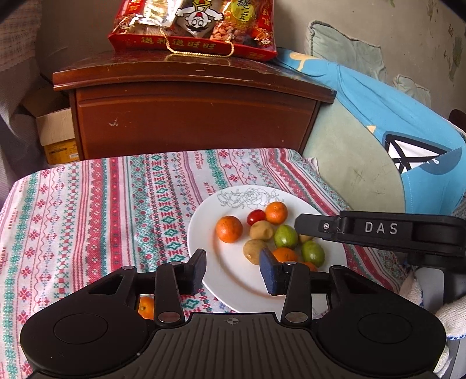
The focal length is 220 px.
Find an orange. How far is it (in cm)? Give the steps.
Position in the image: (229, 228)
Edge pixels: (219, 219), (238, 238)
Size in the image = sqrt((238 - 219)**2 + (238 - 219)**2) = 27 px
Real size ~ 3.1 cm
Depth = focal length * real size / size in the image = 220 * 3.1 / 27 = 25.3 cm
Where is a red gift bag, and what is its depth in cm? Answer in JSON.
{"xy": [207, 28], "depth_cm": 37.0}
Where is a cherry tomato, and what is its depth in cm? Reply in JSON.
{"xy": [258, 215], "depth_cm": 27.5}
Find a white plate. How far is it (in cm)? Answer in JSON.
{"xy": [235, 280], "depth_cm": 21.6}
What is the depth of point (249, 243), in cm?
23.2
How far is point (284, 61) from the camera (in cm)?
48.8
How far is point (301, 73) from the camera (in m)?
0.443
